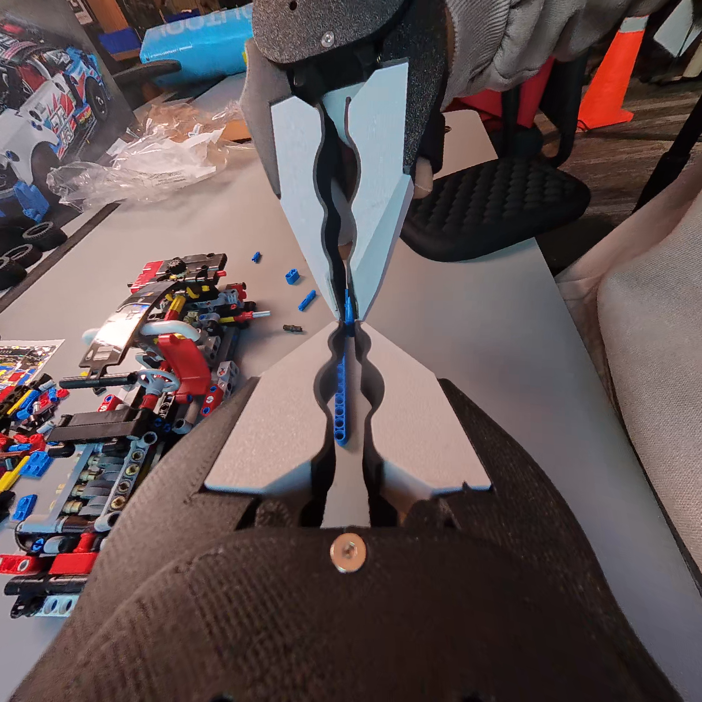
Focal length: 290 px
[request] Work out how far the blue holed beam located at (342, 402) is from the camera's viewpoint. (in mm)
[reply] about 199 mm
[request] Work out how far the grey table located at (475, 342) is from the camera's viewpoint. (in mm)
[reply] about 216 mm
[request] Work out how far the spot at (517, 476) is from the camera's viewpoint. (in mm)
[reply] about 67 mm
